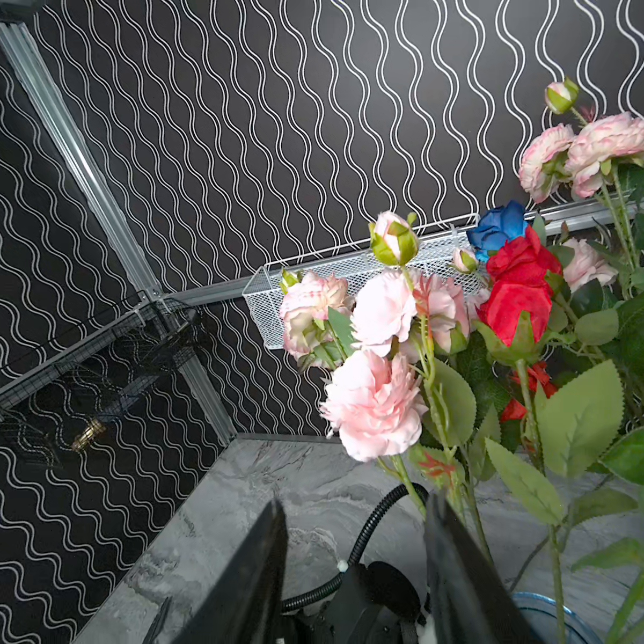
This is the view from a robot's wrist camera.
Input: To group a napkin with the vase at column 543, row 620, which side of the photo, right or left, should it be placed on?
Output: right
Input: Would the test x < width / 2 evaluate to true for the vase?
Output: no
